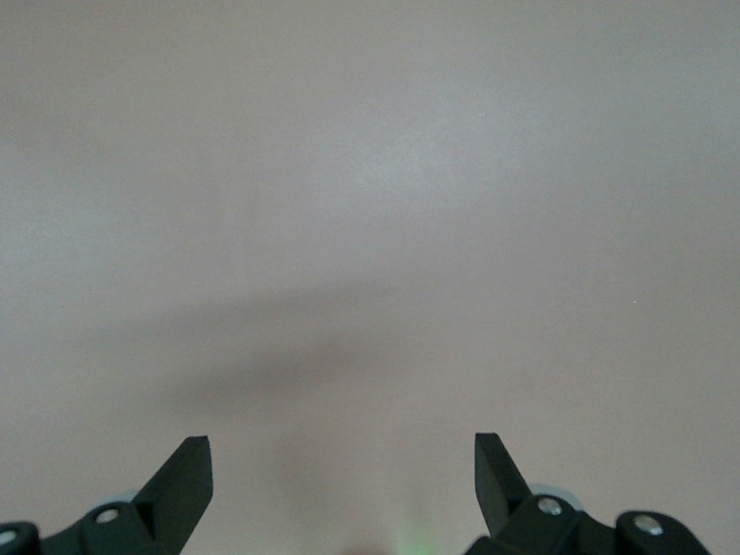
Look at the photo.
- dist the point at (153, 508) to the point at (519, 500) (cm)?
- It comes to 9.3 centimeters.
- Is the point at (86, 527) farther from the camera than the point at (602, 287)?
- no
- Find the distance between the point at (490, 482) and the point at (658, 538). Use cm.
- I get 4.3 centimeters.
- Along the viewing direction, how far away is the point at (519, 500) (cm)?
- About 11.2 centimeters from the camera.
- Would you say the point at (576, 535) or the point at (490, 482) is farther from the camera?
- The point at (490, 482) is further.
